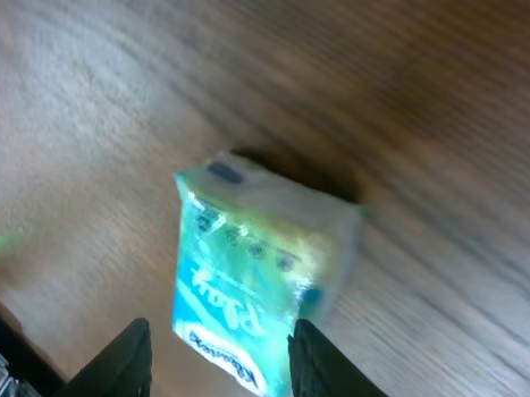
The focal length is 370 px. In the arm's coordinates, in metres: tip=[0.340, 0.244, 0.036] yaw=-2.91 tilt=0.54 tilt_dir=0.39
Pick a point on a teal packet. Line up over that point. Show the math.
Teal packet: at (269, 231)
Going straight down, the gripper lands at: (235, 315)
Error right in the image: about 0.006 m
Error up in the image: about 0.026 m
Image right, in the arm's axes = (cos(yaw), sin(yaw)) = (cos(-2.91), sin(-2.91)) = (-0.973, -0.230)
Image up, in the arm's axes = (-sin(yaw), cos(yaw)) = (0.230, -0.973)
Move = error right * image right + error up * image up = 0.006 * (-0.973, -0.230) + 0.026 * (0.230, -0.973) = (0.000, -0.027) m
Target = tip + move = (0.340, 0.244) + (0.000, -0.027) = (0.340, 0.217) m
Length of the move = sqrt(0.000^2 + (-0.027)^2) = 0.027 m
Lined up before moving (within 0.02 m)? 0.027 >= 0.02, so no
